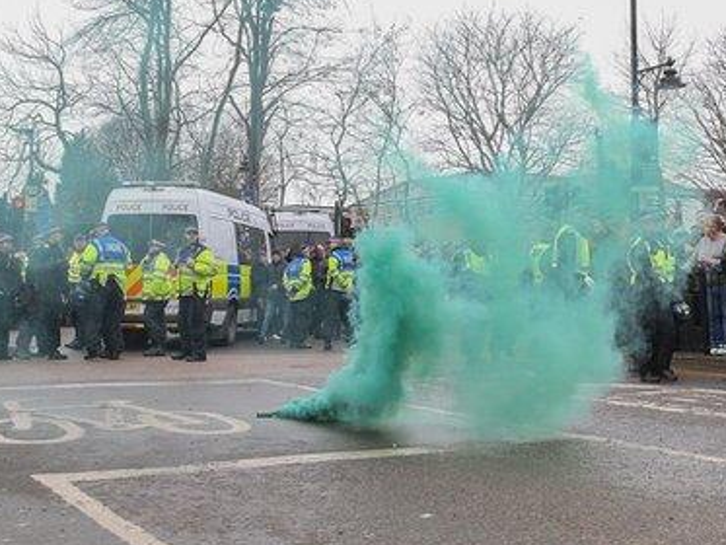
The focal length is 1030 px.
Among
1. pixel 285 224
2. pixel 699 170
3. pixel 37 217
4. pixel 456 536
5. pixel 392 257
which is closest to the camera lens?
pixel 456 536

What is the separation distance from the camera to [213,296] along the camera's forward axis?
17.1 metres

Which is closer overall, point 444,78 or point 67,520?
point 67,520

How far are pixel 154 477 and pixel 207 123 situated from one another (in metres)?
30.9

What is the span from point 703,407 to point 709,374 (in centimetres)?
382

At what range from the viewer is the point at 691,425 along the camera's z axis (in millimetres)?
8346

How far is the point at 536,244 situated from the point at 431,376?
4.21 feet

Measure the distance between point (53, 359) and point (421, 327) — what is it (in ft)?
28.9

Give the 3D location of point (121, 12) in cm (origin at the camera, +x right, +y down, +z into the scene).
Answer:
(-755, -813, 3191)

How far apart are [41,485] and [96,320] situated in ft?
30.9

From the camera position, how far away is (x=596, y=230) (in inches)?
326

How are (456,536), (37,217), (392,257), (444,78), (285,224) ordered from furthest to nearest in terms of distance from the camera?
(37,217) → (285,224) → (444,78) → (392,257) → (456,536)

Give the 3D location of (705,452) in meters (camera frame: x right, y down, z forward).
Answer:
(2.34, 1.23, 7.07)

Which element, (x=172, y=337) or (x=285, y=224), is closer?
(x=172, y=337)

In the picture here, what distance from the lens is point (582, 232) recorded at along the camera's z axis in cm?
828

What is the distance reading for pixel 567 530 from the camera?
497cm

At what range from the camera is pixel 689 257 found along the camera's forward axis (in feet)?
42.0

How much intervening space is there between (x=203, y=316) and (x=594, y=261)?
797cm

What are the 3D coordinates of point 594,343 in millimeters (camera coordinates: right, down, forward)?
(1784, 546, 7935)

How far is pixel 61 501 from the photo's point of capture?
5.52 m

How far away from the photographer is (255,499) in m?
5.62

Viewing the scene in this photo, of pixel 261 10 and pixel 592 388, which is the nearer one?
pixel 592 388

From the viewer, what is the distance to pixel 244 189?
3278 cm
